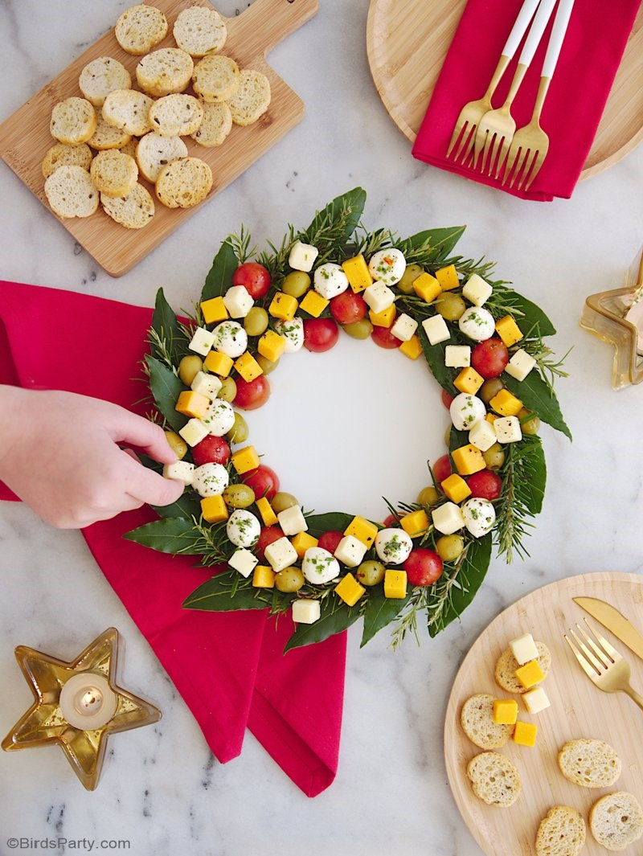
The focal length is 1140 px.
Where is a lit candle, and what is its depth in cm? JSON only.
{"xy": [88, 701], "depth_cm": 74.4}
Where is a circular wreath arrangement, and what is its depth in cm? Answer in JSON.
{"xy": [311, 317], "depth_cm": 75.4}
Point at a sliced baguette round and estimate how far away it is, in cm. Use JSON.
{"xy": [71, 192], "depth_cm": 76.6}
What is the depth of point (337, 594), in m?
0.731
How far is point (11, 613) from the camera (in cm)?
78.3
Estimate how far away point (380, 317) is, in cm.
74.9
